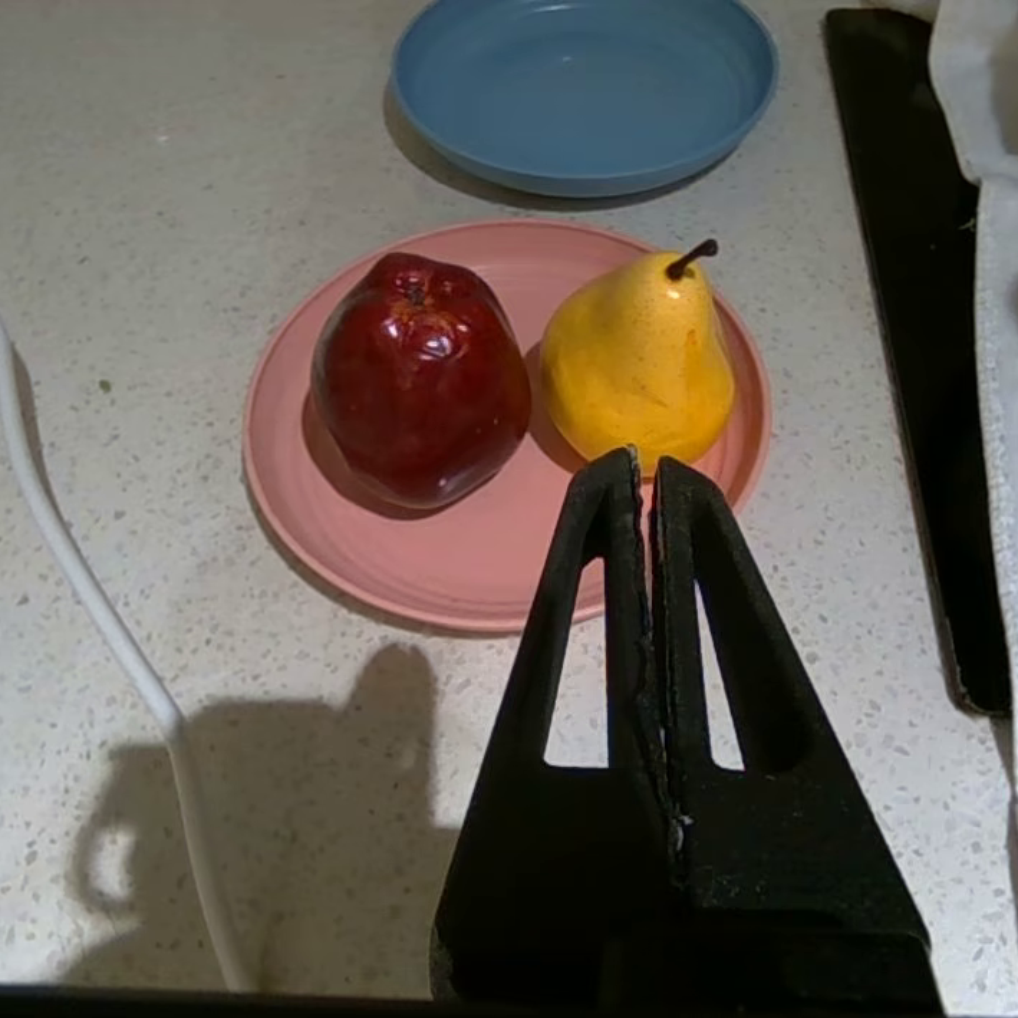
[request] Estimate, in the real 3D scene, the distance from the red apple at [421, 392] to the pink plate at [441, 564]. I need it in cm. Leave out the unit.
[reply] 6.3
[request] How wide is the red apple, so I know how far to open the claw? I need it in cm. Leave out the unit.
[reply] 6.1
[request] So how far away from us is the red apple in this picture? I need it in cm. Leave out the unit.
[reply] 26.4
